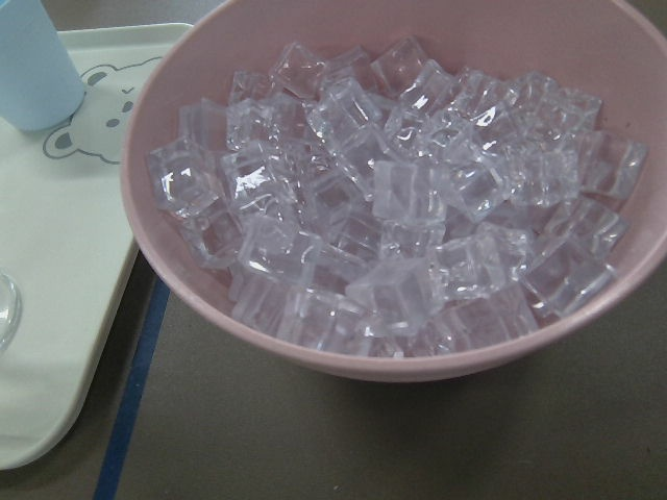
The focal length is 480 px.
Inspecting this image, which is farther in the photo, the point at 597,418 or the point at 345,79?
the point at 345,79

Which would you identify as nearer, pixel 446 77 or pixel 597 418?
pixel 597 418

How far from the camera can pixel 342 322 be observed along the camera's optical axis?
0.484 ft

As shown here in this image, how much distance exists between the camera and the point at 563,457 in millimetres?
193

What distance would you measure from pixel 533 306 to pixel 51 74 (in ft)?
1.070

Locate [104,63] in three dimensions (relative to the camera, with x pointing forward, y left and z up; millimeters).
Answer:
(368, 175, 145)

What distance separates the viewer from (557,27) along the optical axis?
21.0cm

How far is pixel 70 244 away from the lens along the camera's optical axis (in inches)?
11.15

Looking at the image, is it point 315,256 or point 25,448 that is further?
point 25,448

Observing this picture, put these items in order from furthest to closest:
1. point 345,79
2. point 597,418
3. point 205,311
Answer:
point 345,79, point 597,418, point 205,311

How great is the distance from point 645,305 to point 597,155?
0.271 ft

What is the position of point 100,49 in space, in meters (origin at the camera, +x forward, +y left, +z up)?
(0.377, 0.182, 0.159)

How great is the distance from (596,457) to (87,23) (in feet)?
1.518

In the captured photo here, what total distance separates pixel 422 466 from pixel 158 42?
13.58 inches

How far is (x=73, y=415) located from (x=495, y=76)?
25.8 cm

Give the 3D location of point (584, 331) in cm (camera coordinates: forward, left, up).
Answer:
(21.8, -11.3, -3.6)

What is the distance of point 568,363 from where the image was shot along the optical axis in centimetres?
21.2

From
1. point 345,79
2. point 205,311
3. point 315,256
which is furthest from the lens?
point 345,79

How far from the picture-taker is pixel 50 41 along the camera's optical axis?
1.015 feet

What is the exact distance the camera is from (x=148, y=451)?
217 millimetres

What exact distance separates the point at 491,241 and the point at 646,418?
0.355 ft

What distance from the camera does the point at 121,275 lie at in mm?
255

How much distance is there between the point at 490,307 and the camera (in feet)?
0.493
